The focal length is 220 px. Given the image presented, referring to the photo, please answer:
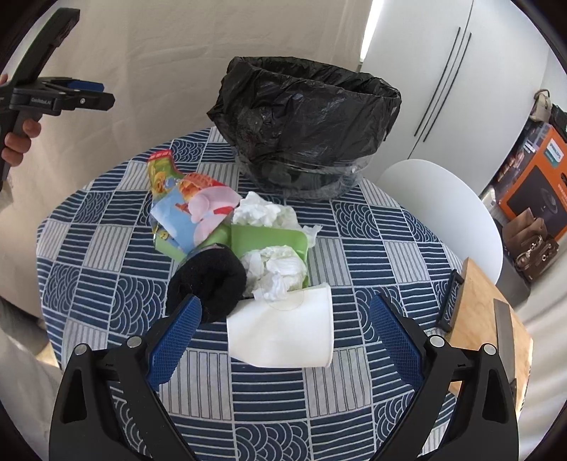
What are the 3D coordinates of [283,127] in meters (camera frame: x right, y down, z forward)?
(0.001, -0.111, 0.207)

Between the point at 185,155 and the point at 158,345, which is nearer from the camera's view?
the point at 158,345

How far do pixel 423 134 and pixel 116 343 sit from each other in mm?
1436

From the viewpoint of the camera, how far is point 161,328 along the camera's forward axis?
76 mm

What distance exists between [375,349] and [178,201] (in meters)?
0.276

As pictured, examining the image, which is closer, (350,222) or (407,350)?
(407,350)

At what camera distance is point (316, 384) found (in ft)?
0.595

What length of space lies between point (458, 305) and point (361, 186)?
0.898ft

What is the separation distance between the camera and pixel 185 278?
0.509ft

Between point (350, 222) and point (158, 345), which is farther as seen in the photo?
point (350, 222)

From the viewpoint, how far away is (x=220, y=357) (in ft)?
0.610

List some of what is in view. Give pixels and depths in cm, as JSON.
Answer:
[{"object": "black bag", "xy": [305, 117], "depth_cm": 19.0}, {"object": "white paper cup", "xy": [284, 330], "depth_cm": 16.3}, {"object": "round table", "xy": [106, 255], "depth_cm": 22.1}, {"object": "black wad", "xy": [207, 280], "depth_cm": 15.9}, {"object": "green tray", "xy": [269, 238], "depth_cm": 22.5}]

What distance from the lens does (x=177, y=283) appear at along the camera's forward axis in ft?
0.505

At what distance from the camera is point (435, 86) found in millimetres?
730

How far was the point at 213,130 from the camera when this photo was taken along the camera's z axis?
0.420 m

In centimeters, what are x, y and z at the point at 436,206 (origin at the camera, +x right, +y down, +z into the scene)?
(36.1, -6.8, 41.8)

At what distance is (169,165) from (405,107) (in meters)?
1.255

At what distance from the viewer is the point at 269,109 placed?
0.206 metres
